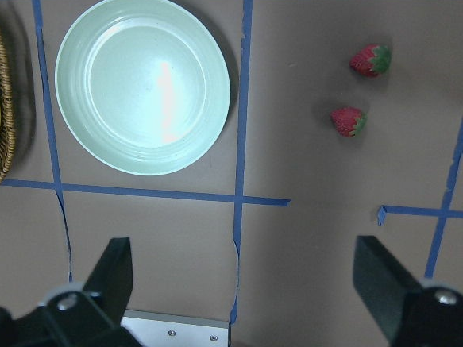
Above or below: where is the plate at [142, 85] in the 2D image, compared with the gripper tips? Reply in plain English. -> The plate at [142, 85] appears above the gripper tips in the 2D image.
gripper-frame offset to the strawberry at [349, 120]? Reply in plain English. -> The gripper should go 12.1 centimetres to the right, 2.7 centimetres up and 23.7 centimetres forward.
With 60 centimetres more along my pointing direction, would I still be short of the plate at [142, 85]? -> no
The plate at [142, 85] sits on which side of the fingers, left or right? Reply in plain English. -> Looks like left.
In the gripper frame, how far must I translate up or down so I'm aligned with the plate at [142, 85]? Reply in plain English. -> Nudge it 6.2 centimetres up.
